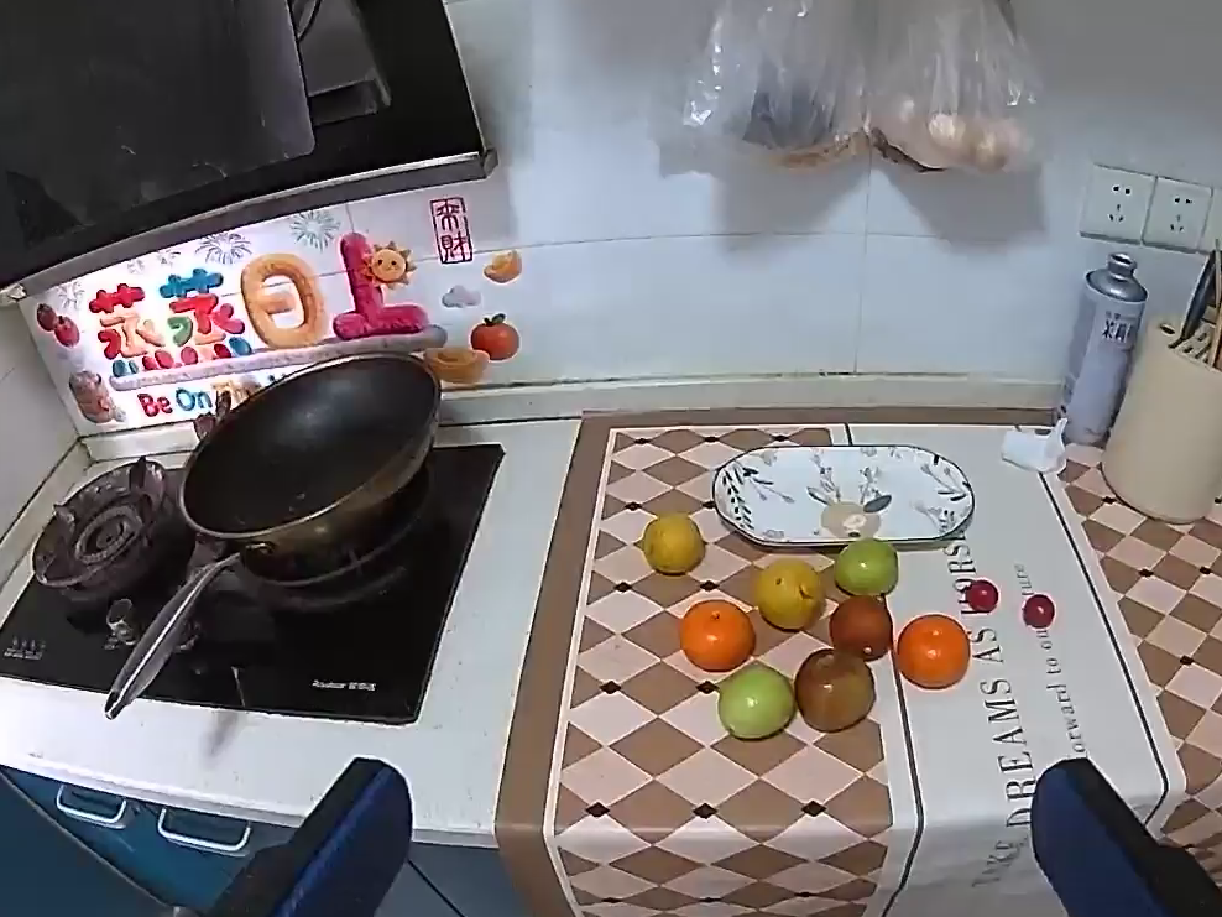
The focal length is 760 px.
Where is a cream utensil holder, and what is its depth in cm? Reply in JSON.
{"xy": [1184, 421], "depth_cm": 69.4}
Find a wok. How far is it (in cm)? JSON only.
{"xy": [316, 460], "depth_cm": 78.4}
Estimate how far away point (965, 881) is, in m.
0.607
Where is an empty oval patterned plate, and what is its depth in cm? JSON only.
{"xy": [844, 495], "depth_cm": 81.2}
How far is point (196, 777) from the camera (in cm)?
56.0
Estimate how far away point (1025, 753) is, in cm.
57.8
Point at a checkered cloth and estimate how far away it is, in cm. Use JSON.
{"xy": [699, 814], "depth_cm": 55.4}
